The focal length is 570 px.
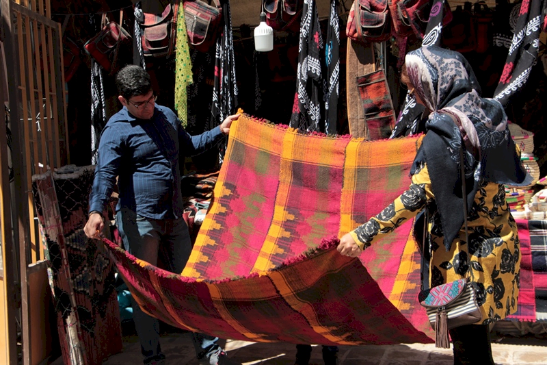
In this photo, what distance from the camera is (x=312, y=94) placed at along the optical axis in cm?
389

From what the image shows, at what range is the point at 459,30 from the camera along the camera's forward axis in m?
4.31

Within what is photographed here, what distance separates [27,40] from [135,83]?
99 centimetres

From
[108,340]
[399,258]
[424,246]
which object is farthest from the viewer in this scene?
[108,340]

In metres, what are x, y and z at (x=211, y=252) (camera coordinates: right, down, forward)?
(-0.34, 0.38, 3.15)

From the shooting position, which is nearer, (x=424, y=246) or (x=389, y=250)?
(x=424, y=246)

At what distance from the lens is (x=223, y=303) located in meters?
2.38

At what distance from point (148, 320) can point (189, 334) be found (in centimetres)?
83

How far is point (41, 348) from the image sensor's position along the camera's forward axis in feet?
11.1

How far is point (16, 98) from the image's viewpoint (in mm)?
3100

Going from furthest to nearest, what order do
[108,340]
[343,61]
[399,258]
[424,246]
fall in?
1. [343,61]
2. [108,340]
3. [399,258]
4. [424,246]

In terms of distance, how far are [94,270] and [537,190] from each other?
3.05m

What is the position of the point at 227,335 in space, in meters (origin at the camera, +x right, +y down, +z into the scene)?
(-0.21, 0.69, 2.60)

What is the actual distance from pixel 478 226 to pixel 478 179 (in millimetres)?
186

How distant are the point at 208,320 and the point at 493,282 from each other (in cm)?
120

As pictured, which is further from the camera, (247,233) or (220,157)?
(220,157)

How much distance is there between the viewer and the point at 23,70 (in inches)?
131

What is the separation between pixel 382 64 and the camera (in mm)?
3811

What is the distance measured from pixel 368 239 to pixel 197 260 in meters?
1.39

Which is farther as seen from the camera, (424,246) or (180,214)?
(180,214)

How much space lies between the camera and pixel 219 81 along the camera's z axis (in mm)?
4105

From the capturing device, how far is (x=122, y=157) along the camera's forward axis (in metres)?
2.98

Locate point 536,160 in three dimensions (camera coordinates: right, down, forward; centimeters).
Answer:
(193, -16, 421)
